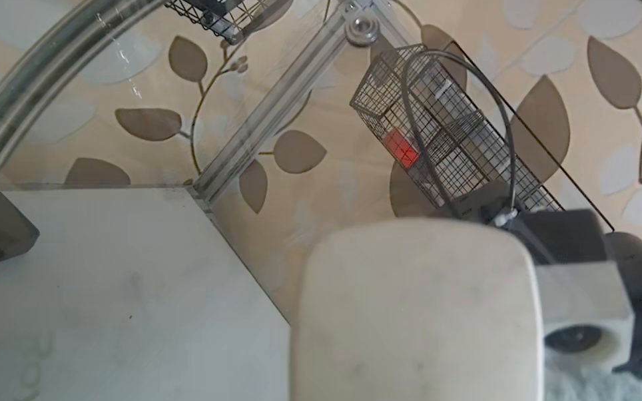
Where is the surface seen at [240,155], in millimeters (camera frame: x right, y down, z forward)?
(-130, -70, 833)

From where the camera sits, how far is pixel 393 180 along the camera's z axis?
0.70 meters

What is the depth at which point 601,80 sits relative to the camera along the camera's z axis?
577 millimetres

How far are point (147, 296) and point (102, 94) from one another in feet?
0.74

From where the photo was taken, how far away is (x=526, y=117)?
0.62m

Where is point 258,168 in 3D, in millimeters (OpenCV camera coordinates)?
(-102, -50, 843)

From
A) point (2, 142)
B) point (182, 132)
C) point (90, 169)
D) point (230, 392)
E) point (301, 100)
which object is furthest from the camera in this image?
point (301, 100)

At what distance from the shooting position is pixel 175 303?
612 millimetres

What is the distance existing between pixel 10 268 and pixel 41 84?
0.41m

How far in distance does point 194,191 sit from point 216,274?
175mm

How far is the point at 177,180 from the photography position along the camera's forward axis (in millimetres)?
806

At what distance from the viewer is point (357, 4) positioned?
73.2 cm

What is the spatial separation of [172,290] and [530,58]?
1.903 feet

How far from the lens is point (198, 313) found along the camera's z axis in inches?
24.59

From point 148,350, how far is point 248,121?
392 millimetres

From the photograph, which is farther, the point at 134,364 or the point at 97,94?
the point at 97,94

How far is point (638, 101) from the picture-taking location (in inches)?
21.78

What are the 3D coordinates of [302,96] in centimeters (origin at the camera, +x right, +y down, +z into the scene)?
(-2.3, -16.2, 79.7)

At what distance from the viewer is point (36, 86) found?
16.3 centimetres

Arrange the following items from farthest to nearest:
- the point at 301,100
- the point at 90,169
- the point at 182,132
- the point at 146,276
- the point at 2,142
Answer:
1. the point at 301,100
2. the point at 182,132
3. the point at 90,169
4. the point at 146,276
5. the point at 2,142

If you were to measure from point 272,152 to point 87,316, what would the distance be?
15.69 inches

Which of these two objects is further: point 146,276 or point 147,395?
point 146,276
